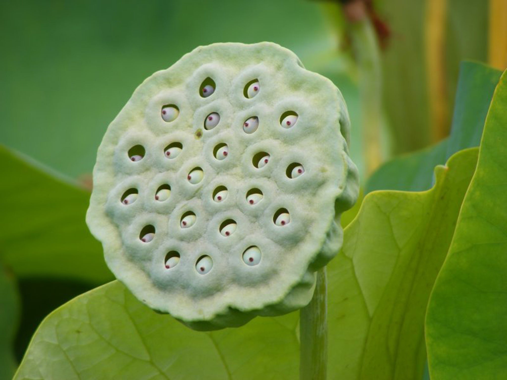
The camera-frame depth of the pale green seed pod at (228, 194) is 351 millimetres.
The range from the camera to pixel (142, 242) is 357 millimetres.
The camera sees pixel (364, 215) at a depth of 411 millimetres.
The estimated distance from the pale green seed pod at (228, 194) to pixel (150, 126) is 43 millimetres.
